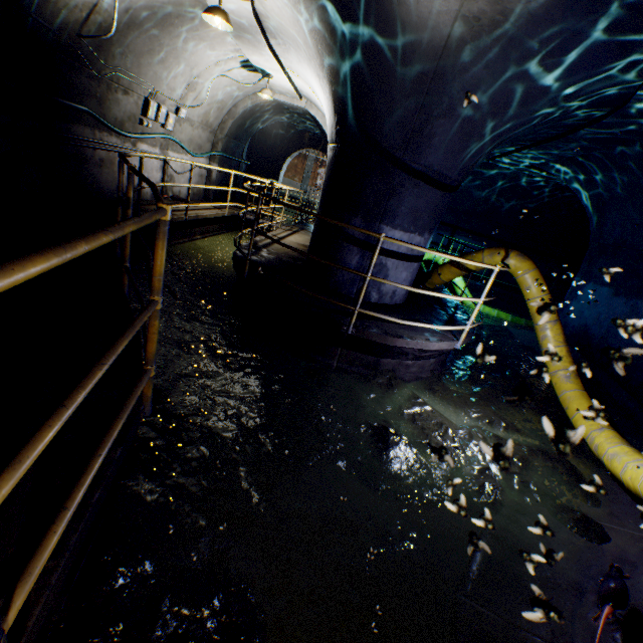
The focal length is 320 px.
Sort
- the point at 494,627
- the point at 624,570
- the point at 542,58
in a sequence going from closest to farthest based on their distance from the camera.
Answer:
the point at 494,627 → the point at 624,570 → the point at 542,58

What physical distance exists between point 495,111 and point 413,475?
4.71 metres

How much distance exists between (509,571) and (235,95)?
12.2 m

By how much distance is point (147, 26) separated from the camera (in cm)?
582

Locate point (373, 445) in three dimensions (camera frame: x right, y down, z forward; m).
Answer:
(0.56, 1.35, 3.50)

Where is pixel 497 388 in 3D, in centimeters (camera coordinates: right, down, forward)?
(296, 112, 540)

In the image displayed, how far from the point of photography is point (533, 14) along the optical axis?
319cm

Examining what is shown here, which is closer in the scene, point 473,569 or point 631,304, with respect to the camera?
point 473,569

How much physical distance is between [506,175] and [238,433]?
39.7 feet

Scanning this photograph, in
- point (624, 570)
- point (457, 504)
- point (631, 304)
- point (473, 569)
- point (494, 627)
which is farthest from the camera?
point (631, 304)

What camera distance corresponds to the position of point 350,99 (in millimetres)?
4637

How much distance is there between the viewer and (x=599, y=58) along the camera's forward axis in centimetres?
364

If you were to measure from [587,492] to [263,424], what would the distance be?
3821mm

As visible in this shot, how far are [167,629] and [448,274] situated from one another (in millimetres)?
6851

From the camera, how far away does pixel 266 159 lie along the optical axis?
55.3 ft

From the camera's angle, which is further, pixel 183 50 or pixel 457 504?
pixel 183 50

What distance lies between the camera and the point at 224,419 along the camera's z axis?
351 cm

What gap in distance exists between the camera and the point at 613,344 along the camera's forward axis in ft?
22.8

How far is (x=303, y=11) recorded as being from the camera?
4289 mm

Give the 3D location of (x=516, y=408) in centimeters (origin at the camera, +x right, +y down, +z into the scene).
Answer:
(317, 141, 522)

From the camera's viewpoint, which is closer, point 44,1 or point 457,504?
point 457,504

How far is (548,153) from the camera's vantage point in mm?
7648

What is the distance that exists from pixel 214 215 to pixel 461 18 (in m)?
7.69
